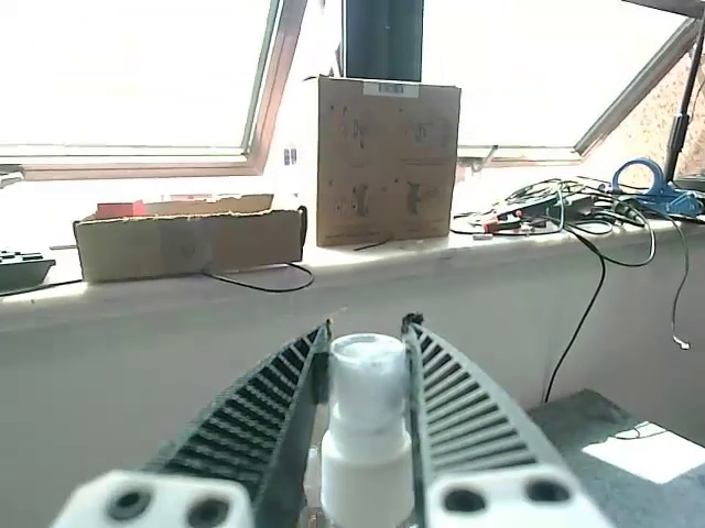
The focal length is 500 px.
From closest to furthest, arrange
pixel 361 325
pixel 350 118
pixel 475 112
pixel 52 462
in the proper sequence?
pixel 52 462
pixel 350 118
pixel 361 325
pixel 475 112

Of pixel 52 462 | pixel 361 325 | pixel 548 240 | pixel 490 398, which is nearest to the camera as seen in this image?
pixel 490 398

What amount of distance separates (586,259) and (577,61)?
55.4 centimetres

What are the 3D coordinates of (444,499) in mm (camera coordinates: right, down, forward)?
(14, 35, 75)

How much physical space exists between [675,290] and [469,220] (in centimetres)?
42.4

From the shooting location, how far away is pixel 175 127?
2.671 ft

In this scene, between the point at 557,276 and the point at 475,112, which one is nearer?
the point at 557,276

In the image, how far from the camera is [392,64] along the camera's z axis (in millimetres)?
675

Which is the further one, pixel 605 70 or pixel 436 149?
pixel 605 70

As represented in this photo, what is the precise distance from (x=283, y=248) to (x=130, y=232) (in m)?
0.123

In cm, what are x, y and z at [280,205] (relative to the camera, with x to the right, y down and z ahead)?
(-7.4, -6.0, 51.0)

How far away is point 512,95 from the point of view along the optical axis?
1068 mm

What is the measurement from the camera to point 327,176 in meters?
0.532

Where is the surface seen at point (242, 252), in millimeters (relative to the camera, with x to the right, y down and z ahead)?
(-94, -10, 428)

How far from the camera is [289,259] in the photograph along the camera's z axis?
0.443 m

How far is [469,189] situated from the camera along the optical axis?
111.8 centimetres

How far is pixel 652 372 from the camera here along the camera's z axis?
87.2cm

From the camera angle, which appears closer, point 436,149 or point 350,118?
point 350,118

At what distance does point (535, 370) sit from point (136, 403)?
0.536 m

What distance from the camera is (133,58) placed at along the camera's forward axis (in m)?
0.737

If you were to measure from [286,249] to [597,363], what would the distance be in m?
0.594

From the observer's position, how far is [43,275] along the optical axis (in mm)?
395
